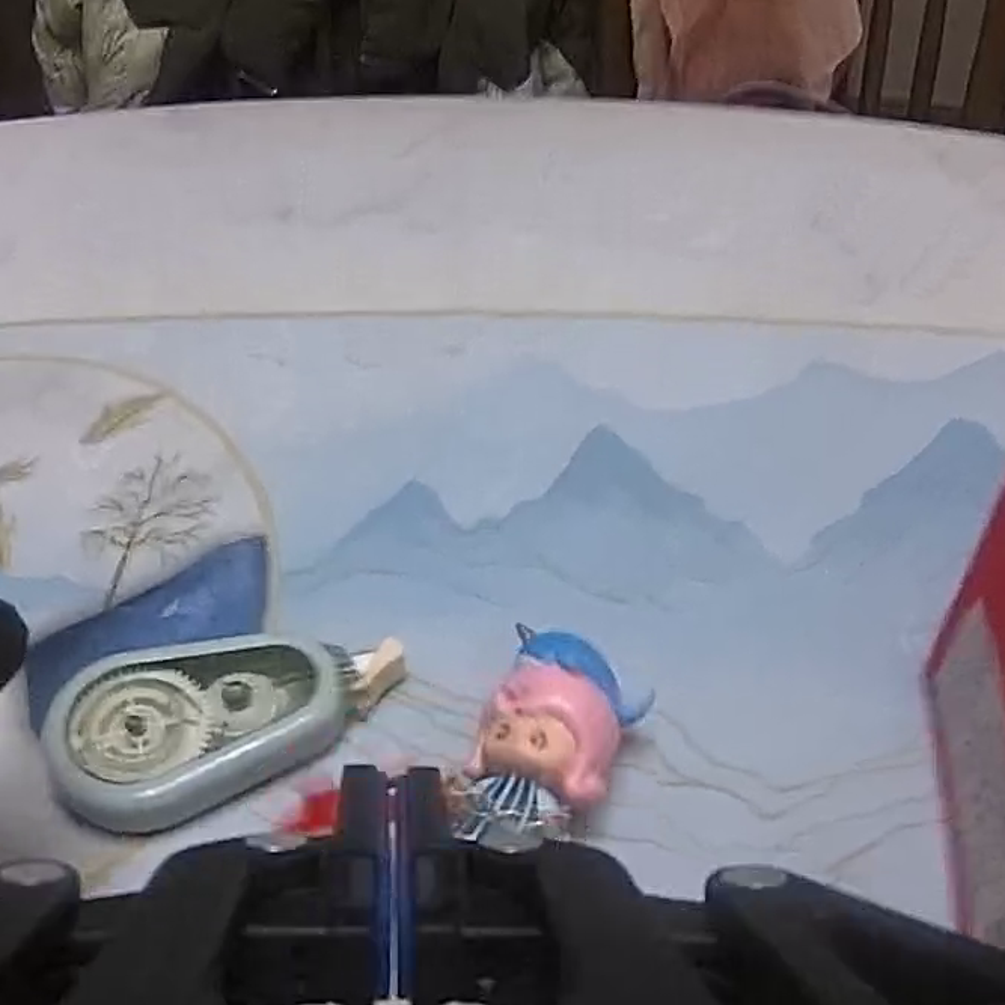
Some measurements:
To start with the rightmost of the two items in the image, which should the arm pick up, the blue cap at column 570, row 660 or the grey-green correction tape dispenser at column 192, row 730?
Answer: the blue cap
Measuring each object's horizontal distance from the right edge of the image, which is farther, the grey-green correction tape dispenser at column 192, row 730 or the blue cap at column 570, row 660?
Answer: the grey-green correction tape dispenser
